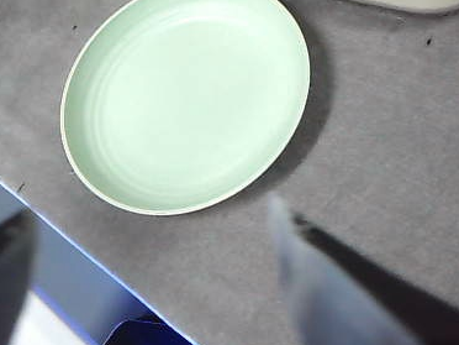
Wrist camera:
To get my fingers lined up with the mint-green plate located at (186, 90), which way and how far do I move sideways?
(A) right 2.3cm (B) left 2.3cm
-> A
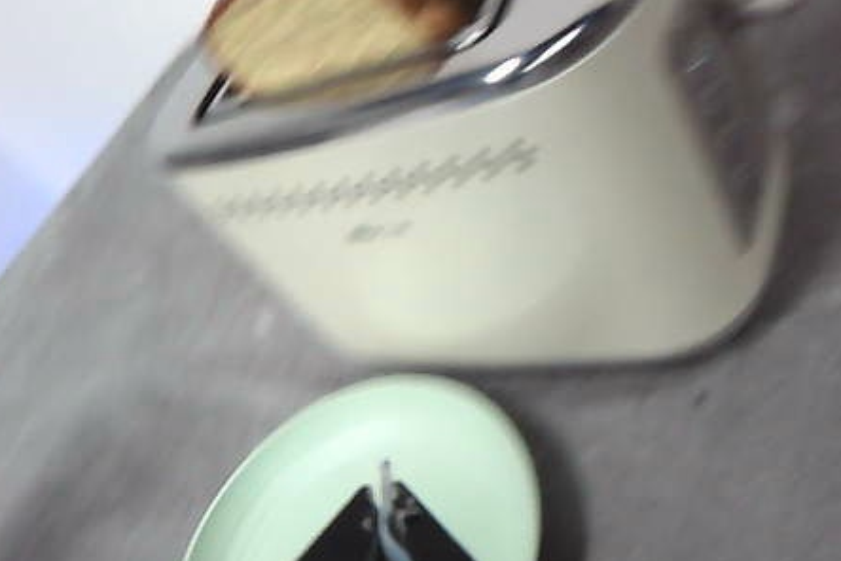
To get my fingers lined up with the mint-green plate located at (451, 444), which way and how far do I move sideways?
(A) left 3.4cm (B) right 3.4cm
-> B
